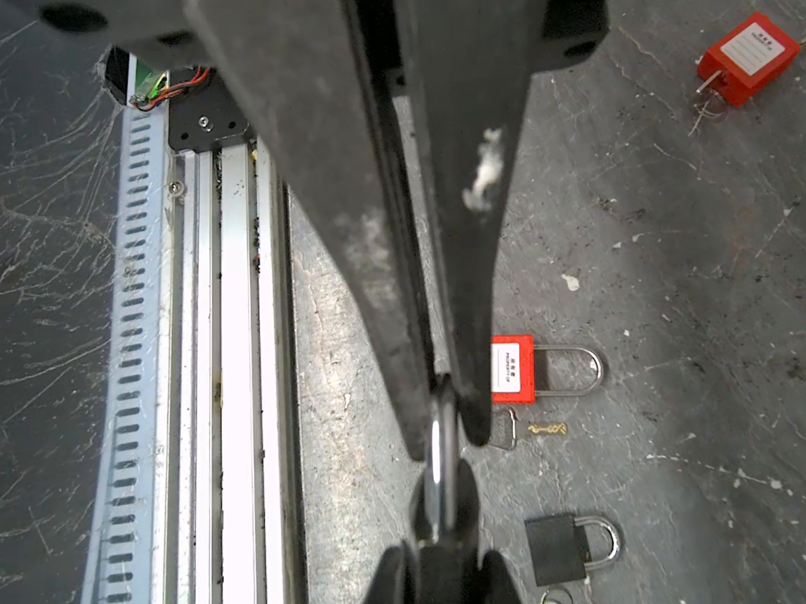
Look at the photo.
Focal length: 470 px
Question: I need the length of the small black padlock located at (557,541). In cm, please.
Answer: 5

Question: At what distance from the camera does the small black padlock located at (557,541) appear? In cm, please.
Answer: 26

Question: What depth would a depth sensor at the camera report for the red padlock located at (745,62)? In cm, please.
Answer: 31

